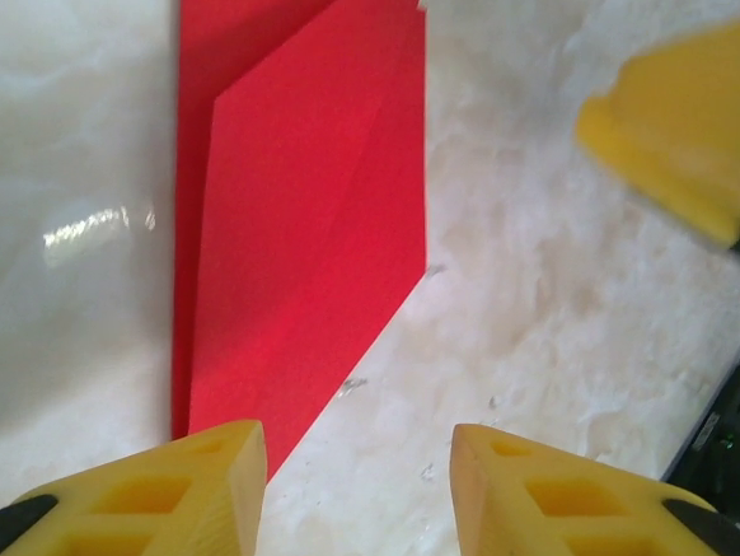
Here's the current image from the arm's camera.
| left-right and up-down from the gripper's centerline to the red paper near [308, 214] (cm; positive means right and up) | -1.6, 1.7 |
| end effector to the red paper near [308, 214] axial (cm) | 7.9 |
